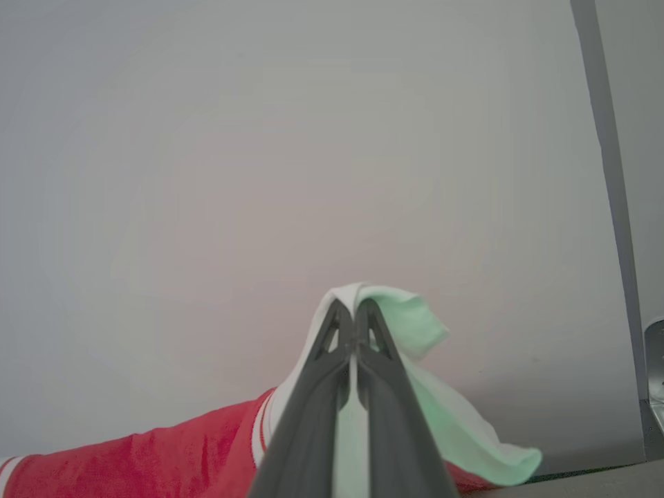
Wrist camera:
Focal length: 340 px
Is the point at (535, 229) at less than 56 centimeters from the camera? Yes.
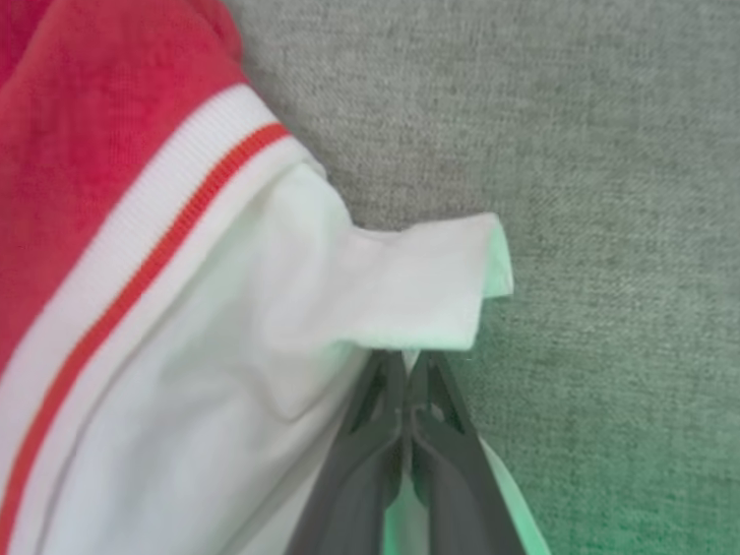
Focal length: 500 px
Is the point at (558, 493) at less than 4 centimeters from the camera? No.
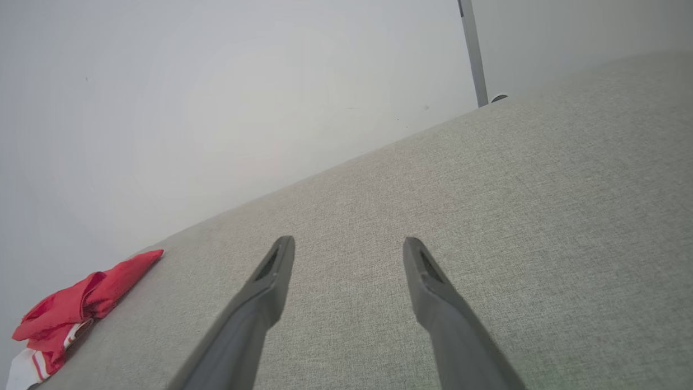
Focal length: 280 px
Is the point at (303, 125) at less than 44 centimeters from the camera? No.
